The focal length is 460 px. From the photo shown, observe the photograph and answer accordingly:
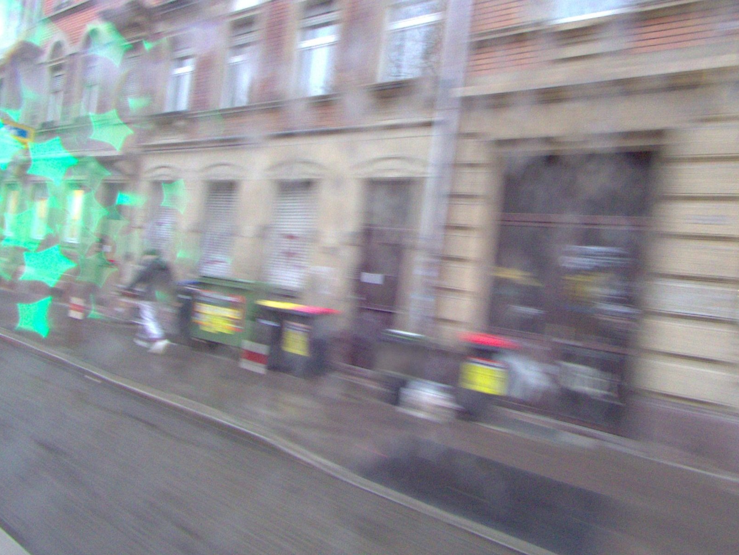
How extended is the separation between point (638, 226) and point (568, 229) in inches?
32.6

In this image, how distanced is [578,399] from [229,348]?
6.07m

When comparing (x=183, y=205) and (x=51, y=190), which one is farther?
(x=51, y=190)

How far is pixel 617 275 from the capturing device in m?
5.78

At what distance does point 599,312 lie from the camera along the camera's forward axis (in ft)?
19.1

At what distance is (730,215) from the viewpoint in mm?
4851

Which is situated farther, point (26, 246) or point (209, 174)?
point (26, 246)

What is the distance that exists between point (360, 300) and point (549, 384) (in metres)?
3.15

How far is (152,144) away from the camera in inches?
422

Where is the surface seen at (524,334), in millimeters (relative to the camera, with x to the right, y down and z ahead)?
(2171, 767, 6298)

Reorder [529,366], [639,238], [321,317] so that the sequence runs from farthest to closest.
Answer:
[321,317] > [529,366] > [639,238]

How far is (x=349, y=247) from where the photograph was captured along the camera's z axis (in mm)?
7552

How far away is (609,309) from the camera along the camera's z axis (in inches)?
229

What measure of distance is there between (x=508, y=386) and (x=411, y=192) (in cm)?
405

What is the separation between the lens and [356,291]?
300 inches

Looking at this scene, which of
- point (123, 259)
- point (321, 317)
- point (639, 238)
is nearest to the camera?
point (639, 238)

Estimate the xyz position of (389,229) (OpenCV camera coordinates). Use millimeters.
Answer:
(321, -754, 7403)

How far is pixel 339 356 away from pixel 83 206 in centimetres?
901

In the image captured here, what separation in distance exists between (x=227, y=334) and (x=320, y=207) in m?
2.58

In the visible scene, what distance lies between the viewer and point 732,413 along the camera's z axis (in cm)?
481

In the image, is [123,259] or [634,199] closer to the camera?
[634,199]

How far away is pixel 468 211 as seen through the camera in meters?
6.44

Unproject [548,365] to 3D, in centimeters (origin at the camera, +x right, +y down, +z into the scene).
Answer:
(245, 115, 612)
